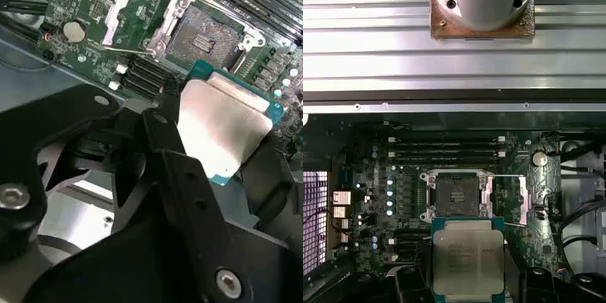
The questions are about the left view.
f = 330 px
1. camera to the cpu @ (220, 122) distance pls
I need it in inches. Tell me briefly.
The cpu @ (220, 122) appears at a camera distance of 5.6 inches.
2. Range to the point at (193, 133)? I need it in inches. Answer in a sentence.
Seen from the camera, the point at (193, 133) lies at a depth of 5.8 inches.
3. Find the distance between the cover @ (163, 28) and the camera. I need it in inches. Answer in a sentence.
As far as I can tell, the cover @ (163, 28) is 12.0 inches from the camera.
